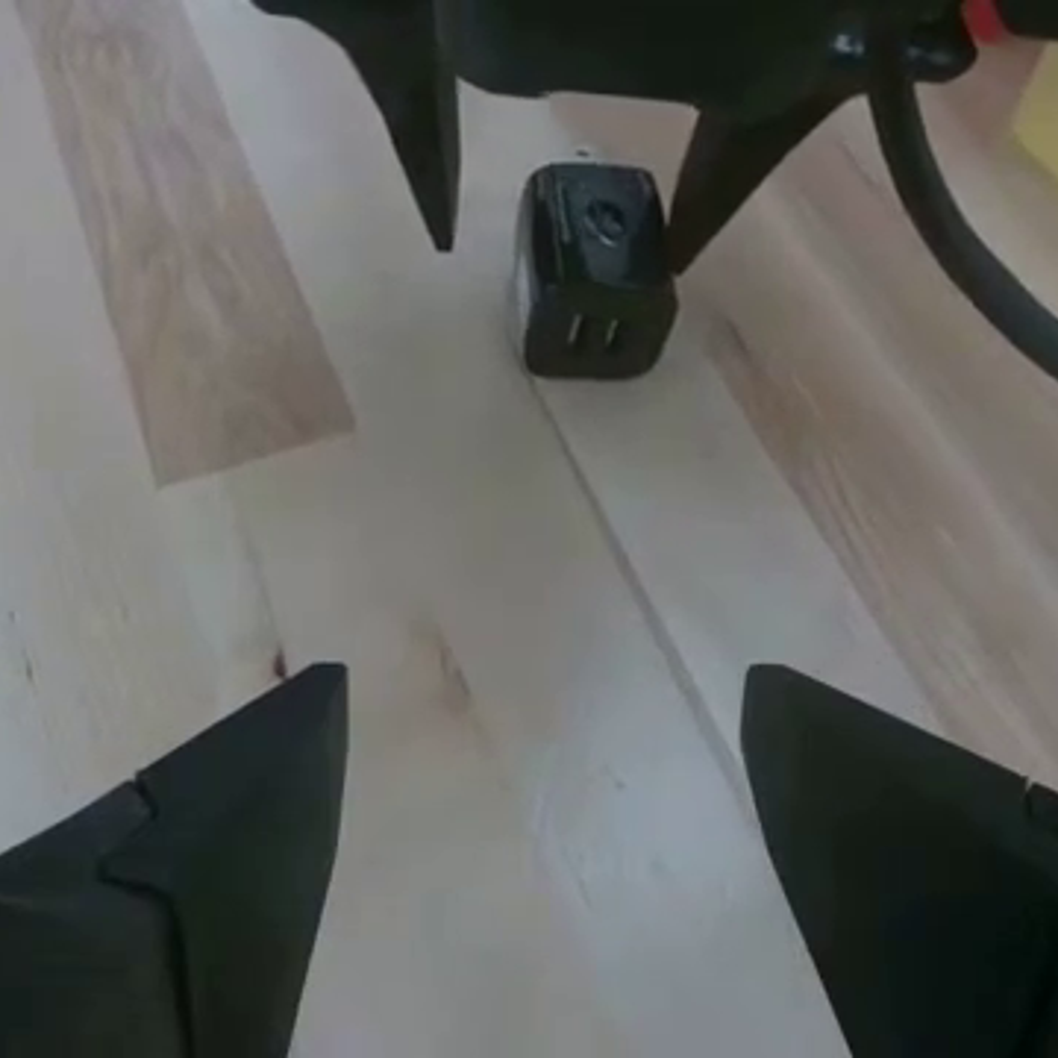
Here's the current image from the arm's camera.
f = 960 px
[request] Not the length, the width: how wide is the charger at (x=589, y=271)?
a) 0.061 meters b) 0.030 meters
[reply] b
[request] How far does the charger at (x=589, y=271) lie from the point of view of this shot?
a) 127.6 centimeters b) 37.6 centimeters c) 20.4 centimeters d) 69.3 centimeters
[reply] c
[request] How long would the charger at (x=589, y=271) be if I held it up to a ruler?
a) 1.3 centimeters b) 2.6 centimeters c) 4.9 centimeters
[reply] c
